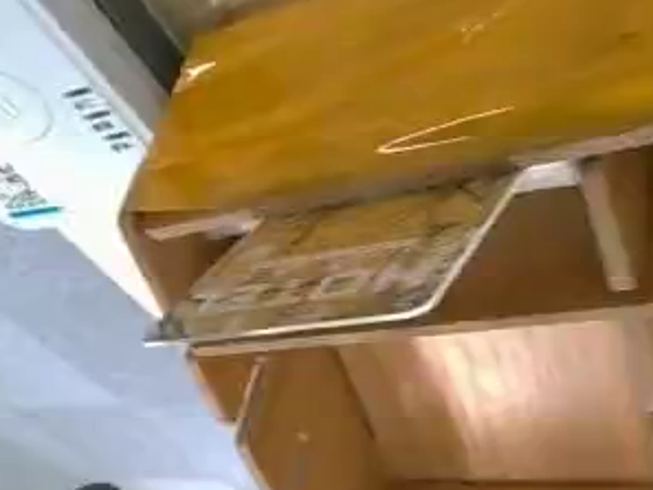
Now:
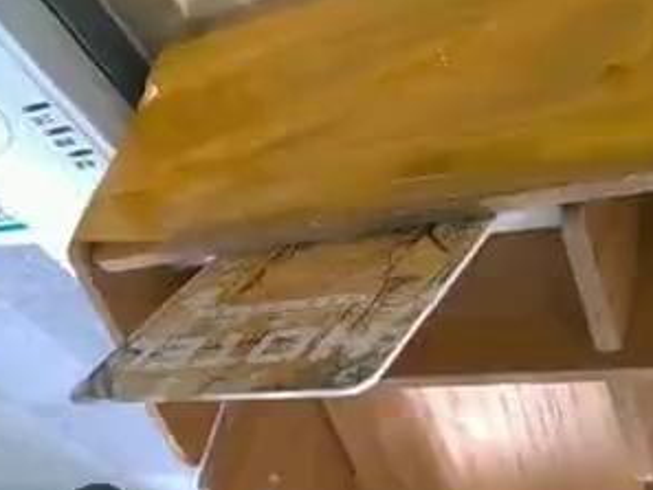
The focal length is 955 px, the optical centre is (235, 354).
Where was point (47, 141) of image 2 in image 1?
[85, 126]
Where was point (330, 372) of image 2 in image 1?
[391, 300]
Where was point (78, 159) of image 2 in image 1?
[114, 142]
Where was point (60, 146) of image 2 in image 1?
[98, 130]
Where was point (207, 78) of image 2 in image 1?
[240, 61]
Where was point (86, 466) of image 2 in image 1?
[80, 472]
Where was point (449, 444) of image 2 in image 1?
[465, 404]
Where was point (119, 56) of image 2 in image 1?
[155, 44]
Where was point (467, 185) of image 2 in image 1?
[494, 144]
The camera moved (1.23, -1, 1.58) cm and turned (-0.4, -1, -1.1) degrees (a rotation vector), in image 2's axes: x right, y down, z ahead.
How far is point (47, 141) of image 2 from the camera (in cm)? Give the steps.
Same point in image 1: (85, 126)
Lens distortion: small
With the camera's turn undone = (85, 126) rotated by (0.4, 1, 1.1) degrees = (106, 117)
Shift in x = 106 - 47 = 59 px
Pixels from centre = 106 - 235 = -129 px
Depth = (focal length * move right - pixels from centre * move ahead) / shift = (955 * 1.23 - (-129) * 1.58) / 59 = (1174.65 - (-203.82)) / 59 = 1378.47 / 59 = 23.4 cm
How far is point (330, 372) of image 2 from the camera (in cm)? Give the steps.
Same point in image 1: (391, 300)
Lens distortion: small
With the camera's turn undone = (391, 300) rotated by (0.4, 1, 1.1) degrees = (409, 296)
Shift in x = 409 - 330 = 79 px
Pixels from centre = 409 - 235 = 174 px
Depth = (focal length * move right - pixels from centre * move ahead) / shift = (955 * 1.23 - 174 * 1.58) / 79 = (1174.65 - 274.92) / 79 = 899.73 / 79 = 11.4 cm
